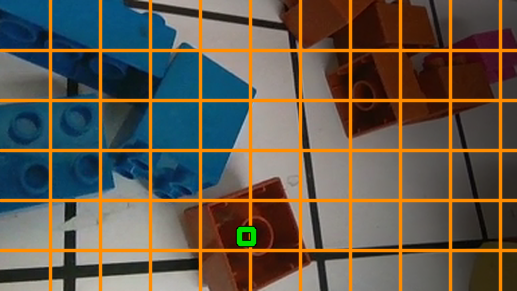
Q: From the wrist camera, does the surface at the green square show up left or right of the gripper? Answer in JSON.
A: {"value": "right"}
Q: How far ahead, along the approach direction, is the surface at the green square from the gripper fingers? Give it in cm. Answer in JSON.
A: {"value_cm": 7.5}
